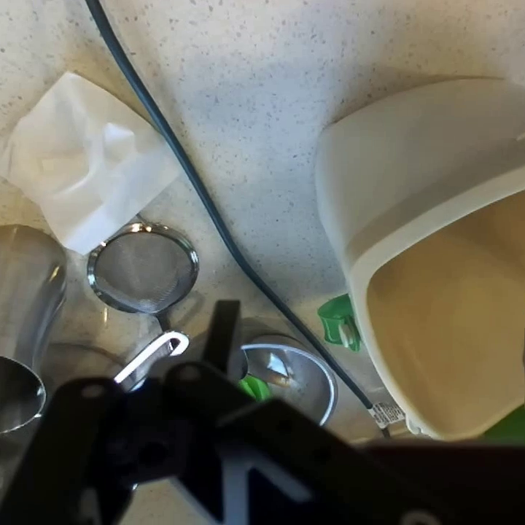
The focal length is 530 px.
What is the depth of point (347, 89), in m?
0.460
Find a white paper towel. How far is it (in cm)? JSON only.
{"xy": [86, 159], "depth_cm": 40.9}
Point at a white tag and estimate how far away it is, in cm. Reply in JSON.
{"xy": [387, 418], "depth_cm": 68.8}
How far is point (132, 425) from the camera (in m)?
0.109
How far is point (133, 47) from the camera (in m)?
0.403
